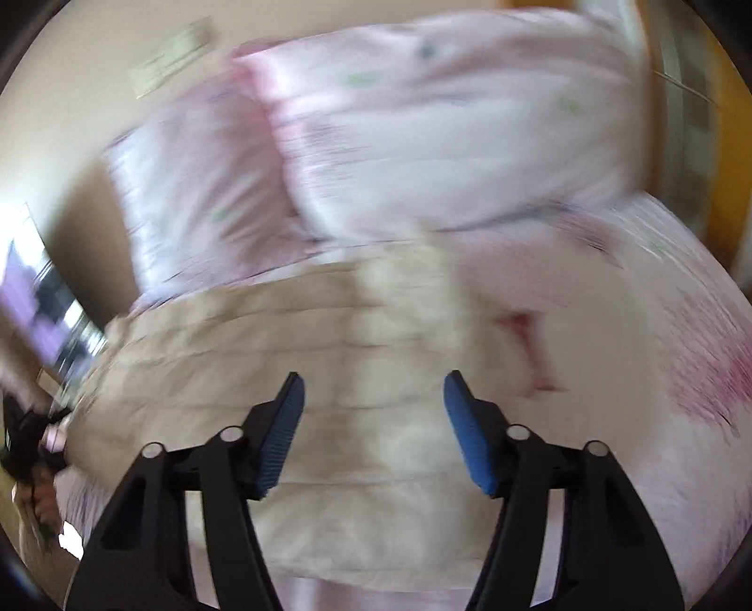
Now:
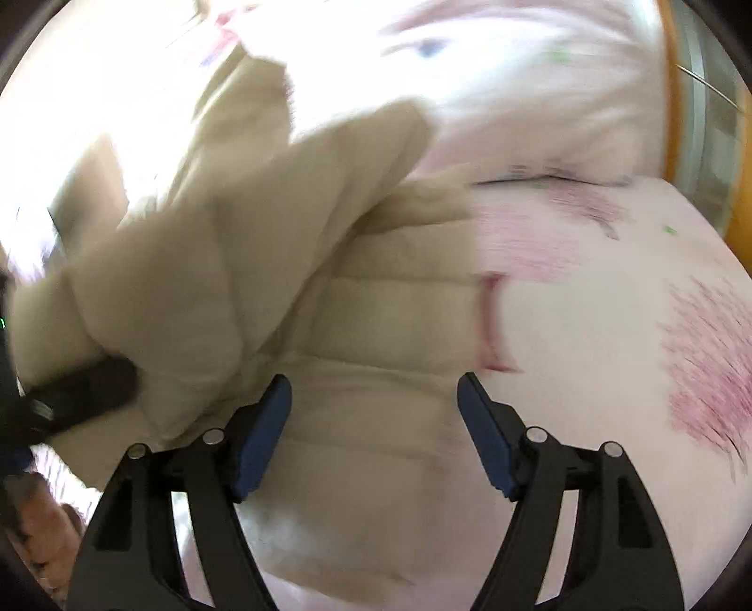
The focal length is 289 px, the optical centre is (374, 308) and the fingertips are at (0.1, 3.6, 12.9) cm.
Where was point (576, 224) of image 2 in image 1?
[584, 255]
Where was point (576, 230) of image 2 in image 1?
[585, 260]
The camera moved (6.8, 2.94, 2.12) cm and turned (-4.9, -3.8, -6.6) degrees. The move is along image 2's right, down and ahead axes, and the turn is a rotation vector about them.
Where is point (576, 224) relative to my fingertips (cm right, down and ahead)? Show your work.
In image 1: (584, 255)
Lens distortion: too large to triangulate
Estimated depth ~ 23.4 cm
Right of the camera ~ 20.8 cm
Down from the camera ~ -8.6 cm
From the fingertips = (right, down, depth) - fingertips = (20.8, -8.6, 23.4) - (0.1, 3.6, 12.9) = (20.7, -12.2, 10.5) cm
Between the fingers? no
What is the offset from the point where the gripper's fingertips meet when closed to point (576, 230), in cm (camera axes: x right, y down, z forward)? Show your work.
In image 1: (585, 260)
Lens distortion: too large to triangulate
Estimated depth ~ 22.8 cm
Right of the camera ~ 20.1 cm
Down from the camera ~ -7.8 cm
From the fingertips = (right, down, depth) - fingertips = (20.1, -7.8, 22.8) - (0.1, 3.6, 12.9) = (20.0, -11.4, 9.9) cm
Between the fingers? no
